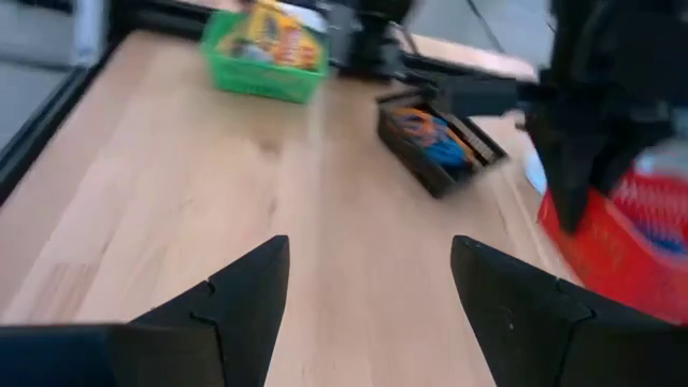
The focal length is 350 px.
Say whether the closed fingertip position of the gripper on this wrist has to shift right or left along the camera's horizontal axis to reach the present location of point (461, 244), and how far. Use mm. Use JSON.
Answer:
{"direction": "right", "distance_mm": 24}

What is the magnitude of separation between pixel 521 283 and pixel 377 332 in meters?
0.264

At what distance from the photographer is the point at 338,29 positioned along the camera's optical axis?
0.593 m

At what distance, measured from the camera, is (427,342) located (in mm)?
320

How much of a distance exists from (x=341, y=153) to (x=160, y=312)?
1.297 ft

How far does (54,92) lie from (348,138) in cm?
34.6

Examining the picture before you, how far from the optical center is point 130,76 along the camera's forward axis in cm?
44.3

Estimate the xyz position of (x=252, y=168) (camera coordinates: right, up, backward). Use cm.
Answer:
(-10.3, 2.7, -39.8)

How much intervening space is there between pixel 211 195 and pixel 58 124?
0.622 ft

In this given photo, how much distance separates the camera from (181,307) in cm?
6.2

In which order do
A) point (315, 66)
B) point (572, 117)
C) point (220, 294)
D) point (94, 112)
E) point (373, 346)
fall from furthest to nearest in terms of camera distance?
point (315, 66), point (94, 112), point (373, 346), point (572, 117), point (220, 294)

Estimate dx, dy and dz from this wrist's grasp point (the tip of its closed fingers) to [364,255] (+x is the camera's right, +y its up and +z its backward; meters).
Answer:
(0.013, -0.047, -0.253)

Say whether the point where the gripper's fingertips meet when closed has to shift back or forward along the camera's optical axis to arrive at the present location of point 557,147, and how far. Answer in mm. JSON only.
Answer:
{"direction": "forward", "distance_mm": 103}

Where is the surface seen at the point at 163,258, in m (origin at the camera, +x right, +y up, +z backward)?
(-0.159, -0.059, -0.310)

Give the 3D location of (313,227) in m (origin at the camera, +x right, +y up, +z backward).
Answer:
(-0.031, -0.037, -0.368)

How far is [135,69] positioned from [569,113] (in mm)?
489

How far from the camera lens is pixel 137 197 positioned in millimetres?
340

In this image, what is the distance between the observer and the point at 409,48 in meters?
0.654

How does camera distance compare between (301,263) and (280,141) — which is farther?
(280,141)

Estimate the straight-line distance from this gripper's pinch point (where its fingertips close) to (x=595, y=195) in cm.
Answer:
17.9

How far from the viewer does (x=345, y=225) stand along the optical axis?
0.380 m

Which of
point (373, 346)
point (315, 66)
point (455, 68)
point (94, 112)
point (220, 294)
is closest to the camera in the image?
point (220, 294)

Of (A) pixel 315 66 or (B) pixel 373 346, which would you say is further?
(A) pixel 315 66

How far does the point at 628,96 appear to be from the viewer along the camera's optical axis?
191 millimetres

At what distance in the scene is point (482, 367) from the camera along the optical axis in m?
0.318

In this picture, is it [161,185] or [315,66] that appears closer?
[161,185]
